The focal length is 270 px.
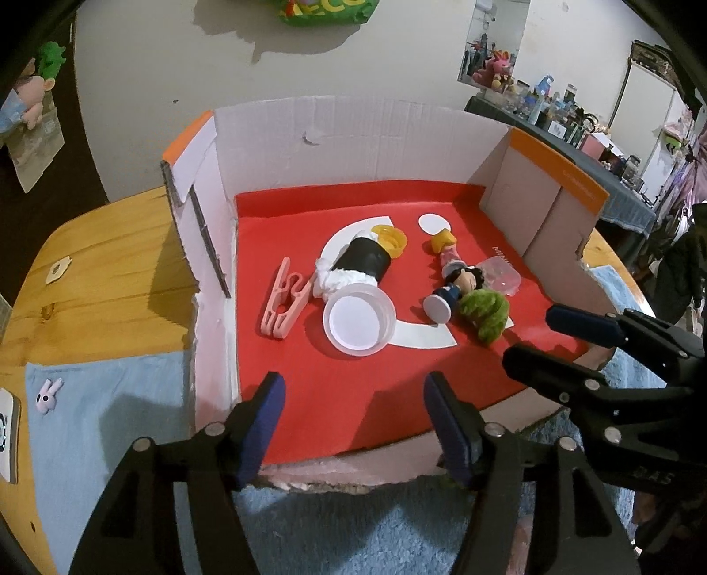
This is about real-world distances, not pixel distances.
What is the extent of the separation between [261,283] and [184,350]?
0.072m

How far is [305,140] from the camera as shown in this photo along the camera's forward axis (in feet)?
0.599

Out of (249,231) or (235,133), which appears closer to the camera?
(235,133)

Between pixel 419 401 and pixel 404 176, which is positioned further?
pixel 404 176

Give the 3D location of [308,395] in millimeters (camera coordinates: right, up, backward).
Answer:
(-25, -48, -140)

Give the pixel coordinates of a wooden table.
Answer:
(89, 265)

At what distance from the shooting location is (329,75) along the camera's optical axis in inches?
31.01

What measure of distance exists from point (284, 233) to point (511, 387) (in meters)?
0.205

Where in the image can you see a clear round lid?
(359,319)

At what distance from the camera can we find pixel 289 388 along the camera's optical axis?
0.141 meters

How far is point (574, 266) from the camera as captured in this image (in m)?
0.176

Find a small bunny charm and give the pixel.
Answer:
(48,389)

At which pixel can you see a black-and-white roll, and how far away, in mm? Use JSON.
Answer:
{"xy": [360, 265], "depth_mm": 177}

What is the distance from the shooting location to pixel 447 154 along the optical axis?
0.220 metres

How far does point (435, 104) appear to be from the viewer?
948mm

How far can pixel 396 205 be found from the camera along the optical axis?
0.821ft

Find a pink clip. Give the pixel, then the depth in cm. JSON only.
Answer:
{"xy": [285, 298], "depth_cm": 16.9}

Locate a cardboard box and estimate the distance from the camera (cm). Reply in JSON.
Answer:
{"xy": [353, 141], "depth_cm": 19.5}

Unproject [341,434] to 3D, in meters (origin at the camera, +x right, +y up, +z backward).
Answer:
(-0.007, -0.065, -0.127)

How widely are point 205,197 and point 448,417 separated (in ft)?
0.538

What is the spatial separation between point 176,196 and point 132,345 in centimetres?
13.2

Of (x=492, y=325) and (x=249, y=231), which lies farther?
(x=249, y=231)

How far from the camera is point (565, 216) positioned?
0.174 metres
